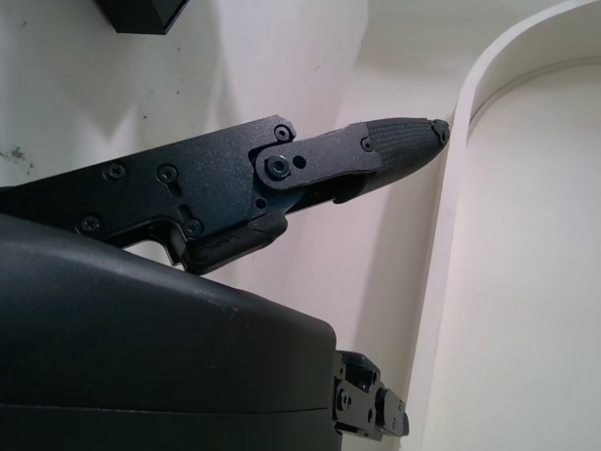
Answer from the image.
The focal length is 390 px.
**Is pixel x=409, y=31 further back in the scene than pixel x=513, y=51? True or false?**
true

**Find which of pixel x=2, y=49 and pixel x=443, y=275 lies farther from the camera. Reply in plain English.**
Ranking pixel x=2, y=49 and pixel x=443, y=275 by depth, the farther comes out as pixel x=443, y=275.

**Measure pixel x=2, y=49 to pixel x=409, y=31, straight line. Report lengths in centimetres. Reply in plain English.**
Measured point to point, pixel x=2, y=49 and pixel x=409, y=31 are 129.3 centimetres apart.

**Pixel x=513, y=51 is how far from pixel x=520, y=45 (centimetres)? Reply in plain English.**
A straight line from pixel x=520, y=45 to pixel x=513, y=51 would be 2.2 centimetres long.

